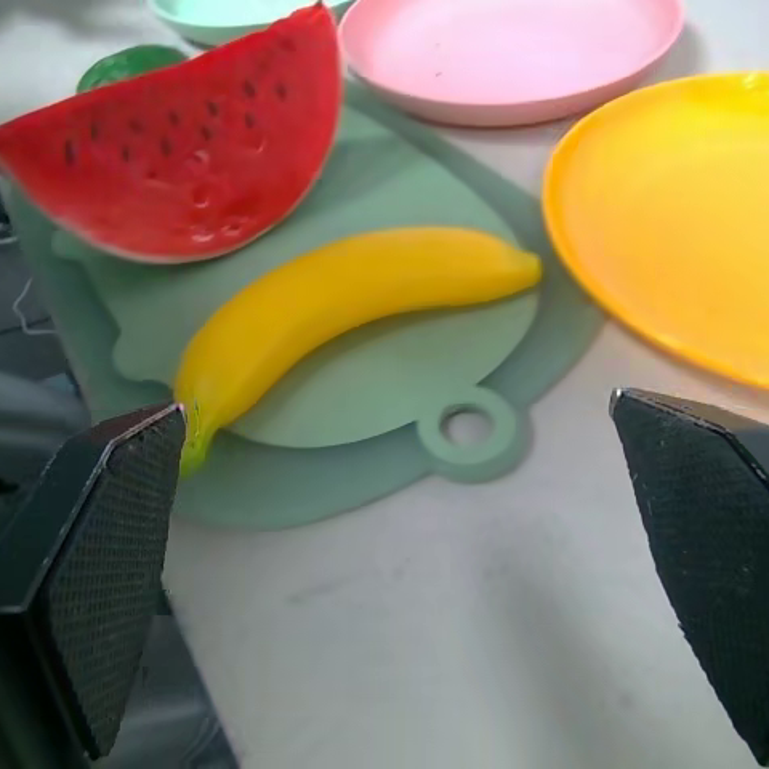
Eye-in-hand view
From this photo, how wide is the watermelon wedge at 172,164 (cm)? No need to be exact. 8
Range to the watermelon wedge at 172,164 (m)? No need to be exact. 0.27
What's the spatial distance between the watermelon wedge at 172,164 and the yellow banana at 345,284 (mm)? 100
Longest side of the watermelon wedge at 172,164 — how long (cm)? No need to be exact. 14
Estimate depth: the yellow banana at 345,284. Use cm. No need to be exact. 23
